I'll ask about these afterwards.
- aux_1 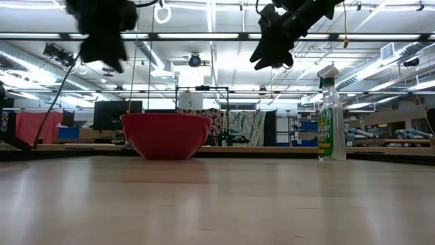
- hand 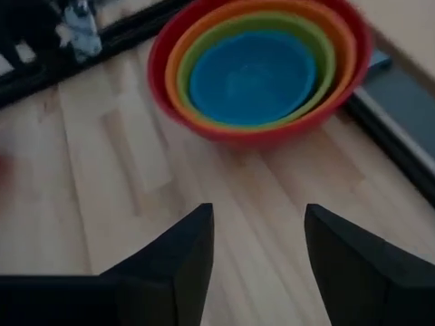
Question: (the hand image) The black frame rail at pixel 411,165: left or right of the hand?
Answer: right

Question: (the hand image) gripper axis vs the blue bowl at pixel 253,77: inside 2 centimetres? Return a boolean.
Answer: false

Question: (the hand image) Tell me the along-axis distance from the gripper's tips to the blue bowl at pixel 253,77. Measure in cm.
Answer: 31.7

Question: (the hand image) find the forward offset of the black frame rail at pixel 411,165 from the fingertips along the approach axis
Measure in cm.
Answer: 21.4

